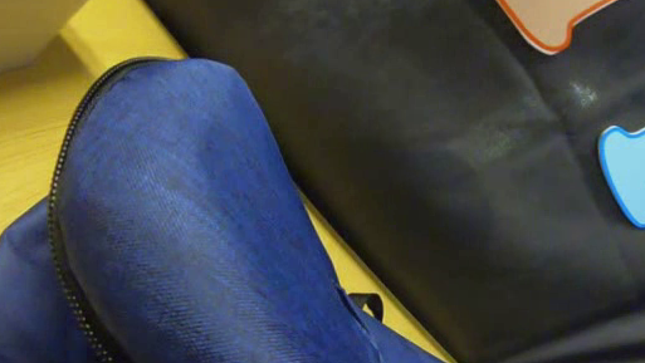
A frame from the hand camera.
- How far is the spot at pixel [367, 92] from me, looking through this camera?
- 437 millimetres.
- How much distance separates the camera from the spot at pixel [552, 168]?
- 421 millimetres from the camera.
- In three-dimensional space, how far apart are the spot at pixel [565, 92] and the spot at pixel [404, 63]?
- The distance is about 188 millimetres.
- depth of the spot at pixel [404, 63]
- Maybe 417 millimetres.
